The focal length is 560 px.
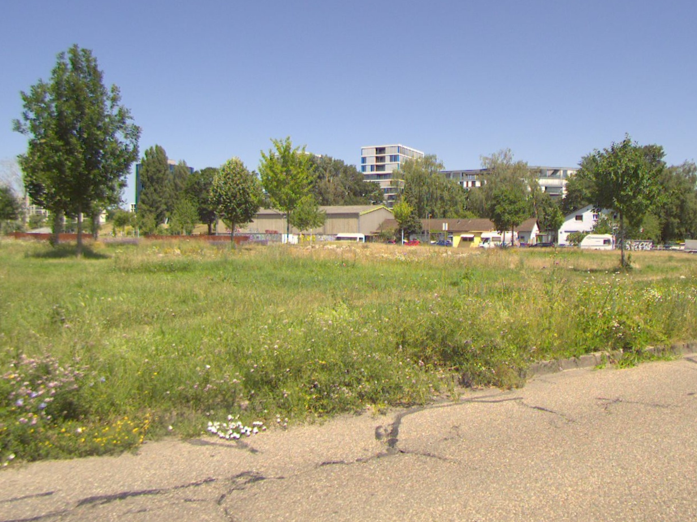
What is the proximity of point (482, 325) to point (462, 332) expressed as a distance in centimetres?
41

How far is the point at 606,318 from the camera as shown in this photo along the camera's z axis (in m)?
7.38

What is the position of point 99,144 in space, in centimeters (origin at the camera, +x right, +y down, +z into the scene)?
(-1189, -535, 2688)

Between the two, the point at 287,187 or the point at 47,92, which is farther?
the point at 287,187

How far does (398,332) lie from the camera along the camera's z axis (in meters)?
5.99

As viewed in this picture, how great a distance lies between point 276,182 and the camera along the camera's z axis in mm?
33037

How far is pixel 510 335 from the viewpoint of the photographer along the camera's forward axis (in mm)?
6706

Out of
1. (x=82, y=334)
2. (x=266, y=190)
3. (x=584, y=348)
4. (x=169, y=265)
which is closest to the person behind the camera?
(x=82, y=334)

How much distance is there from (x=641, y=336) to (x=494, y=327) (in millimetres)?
2817

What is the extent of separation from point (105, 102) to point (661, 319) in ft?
87.0

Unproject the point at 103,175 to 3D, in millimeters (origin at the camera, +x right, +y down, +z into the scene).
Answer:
(-11576, -3924, 26658)

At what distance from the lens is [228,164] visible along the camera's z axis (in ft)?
157

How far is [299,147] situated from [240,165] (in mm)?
16285

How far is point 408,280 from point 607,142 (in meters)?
12.5

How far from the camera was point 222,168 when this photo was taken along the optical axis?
47895mm

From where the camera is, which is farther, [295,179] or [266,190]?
[266,190]

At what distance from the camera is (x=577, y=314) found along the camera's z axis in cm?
761

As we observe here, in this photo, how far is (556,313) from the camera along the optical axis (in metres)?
7.18

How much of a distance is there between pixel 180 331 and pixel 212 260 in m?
13.2

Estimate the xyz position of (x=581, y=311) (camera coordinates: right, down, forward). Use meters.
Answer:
(3.29, 0.68, 7.75)

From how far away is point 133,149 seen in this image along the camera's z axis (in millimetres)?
27627

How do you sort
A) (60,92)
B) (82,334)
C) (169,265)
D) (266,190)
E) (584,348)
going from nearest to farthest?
1. (82,334)
2. (584,348)
3. (169,265)
4. (60,92)
5. (266,190)

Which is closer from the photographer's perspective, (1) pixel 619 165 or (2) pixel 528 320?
(2) pixel 528 320
